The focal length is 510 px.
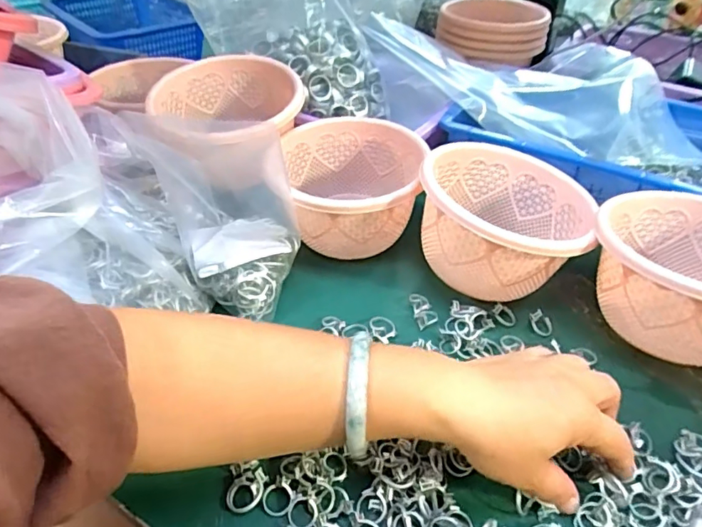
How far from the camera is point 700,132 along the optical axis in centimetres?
56.4

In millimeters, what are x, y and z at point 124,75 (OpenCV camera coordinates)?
(-278, -231, 632)

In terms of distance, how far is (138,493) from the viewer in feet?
1.043

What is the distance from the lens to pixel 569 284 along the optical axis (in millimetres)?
471

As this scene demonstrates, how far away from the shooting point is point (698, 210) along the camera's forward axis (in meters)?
0.431

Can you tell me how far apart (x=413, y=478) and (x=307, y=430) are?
8.6 centimetres

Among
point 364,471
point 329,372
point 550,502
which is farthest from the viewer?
point 364,471

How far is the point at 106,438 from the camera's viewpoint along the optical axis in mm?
236

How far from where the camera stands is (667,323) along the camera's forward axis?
36.0cm

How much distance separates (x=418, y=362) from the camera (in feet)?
0.929

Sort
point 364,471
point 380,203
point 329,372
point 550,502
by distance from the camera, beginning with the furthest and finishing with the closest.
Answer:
point 380,203, point 364,471, point 550,502, point 329,372

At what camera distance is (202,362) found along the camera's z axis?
0.258 m

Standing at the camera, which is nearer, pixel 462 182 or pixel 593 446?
pixel 593 446

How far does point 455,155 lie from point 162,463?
1.119 ft

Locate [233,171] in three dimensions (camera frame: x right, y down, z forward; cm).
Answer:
(-11.2, -8.7, 49.1)

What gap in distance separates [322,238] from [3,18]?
0.931 feet

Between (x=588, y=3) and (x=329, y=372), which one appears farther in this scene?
(x=588, y=3)

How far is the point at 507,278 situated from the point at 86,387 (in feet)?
0.995

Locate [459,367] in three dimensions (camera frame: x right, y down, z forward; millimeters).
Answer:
(62, 59, 292)

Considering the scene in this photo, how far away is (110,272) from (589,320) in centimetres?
39.4

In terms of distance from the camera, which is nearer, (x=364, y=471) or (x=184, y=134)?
(x=364, y=471)

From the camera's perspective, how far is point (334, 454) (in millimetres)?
333

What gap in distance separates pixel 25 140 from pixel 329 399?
30.0cm
